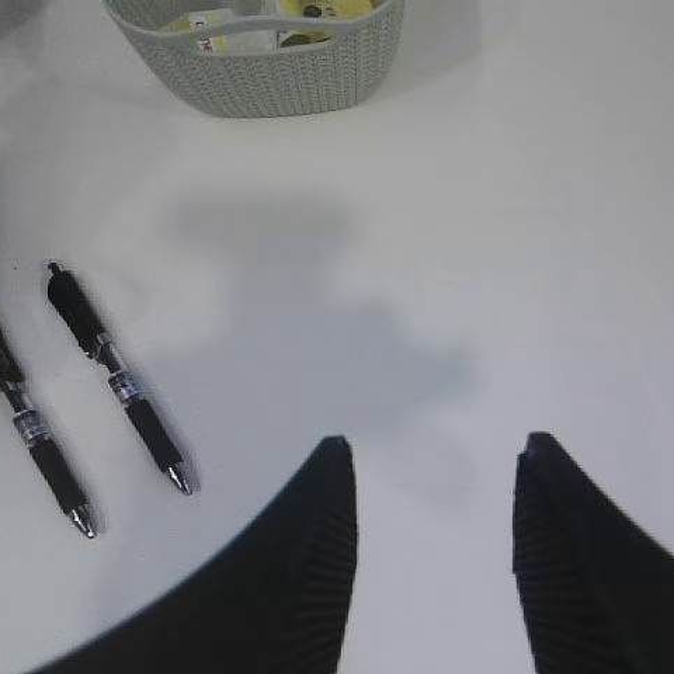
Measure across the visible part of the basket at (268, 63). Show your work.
Real size ≈ 13.0 cm
Opposite edges: (142, 58), (393, 58)
Apparent size = 393 - 142 = 251 px
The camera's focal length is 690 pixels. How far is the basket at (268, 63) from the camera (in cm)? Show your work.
Distance = focal length * real size / apparent size = 690 * 13.0 / 251 = 35.7 cm
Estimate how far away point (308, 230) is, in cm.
39.5
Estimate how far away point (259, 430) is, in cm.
36.0
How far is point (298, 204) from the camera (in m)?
0.400
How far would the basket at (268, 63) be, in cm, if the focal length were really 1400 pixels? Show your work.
Distance = focal length * real size / apparent size = 1400 * 13.0 / 251 = 72.5 cm
